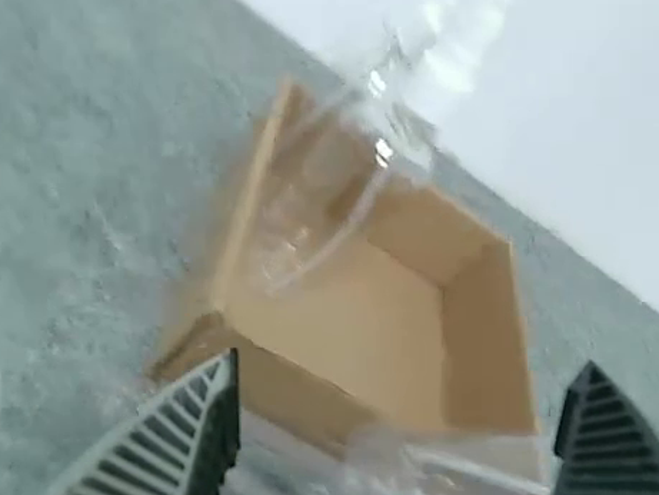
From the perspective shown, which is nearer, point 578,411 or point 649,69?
point 578,411

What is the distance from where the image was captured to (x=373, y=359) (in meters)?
0.366

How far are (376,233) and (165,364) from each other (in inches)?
7.59

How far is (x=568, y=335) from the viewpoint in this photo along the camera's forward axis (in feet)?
1.675

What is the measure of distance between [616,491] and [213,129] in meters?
0.341

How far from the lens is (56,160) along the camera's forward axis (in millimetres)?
313

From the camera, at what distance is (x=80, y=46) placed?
14.36 inches

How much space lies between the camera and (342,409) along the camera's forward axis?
25.7cm

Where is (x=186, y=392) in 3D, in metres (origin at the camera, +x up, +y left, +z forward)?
(-0.026, 0.025, 0.113)

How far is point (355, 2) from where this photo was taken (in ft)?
1.629

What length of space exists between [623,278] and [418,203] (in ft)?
1.121

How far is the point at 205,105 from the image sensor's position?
1.315 ft

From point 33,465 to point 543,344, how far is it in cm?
37.7

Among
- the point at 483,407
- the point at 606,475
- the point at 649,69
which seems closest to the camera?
the point at 606,475

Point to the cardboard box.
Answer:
[483, 326]

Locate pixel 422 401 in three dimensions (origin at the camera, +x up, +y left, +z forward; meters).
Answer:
(-0.089, -0.054, 0.370)

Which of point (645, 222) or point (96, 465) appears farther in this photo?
point (645, 222)

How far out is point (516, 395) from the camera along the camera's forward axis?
329mm
